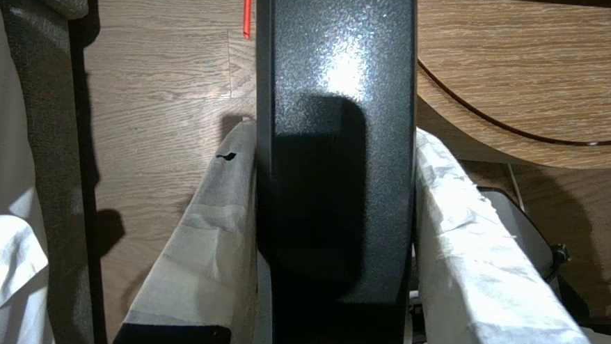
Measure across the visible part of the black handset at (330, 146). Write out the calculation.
Actual span ≈ 3.9 cm
Opposite edges: (257, 146), (413, 146)
Apparent span = 413 − 257 = 156 px
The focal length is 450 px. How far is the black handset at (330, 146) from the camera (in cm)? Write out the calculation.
Depth = focal length × actual span / apparent span = 450 × 3.9 / 156 = 11.2 cm
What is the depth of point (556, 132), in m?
0.34
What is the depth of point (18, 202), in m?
0.48
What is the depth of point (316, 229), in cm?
11.1
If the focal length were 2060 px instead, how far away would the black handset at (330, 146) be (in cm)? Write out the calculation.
Depth = focal length × actual span / apparent span = 2060 × 3.9 / 156 = 51.5 cm
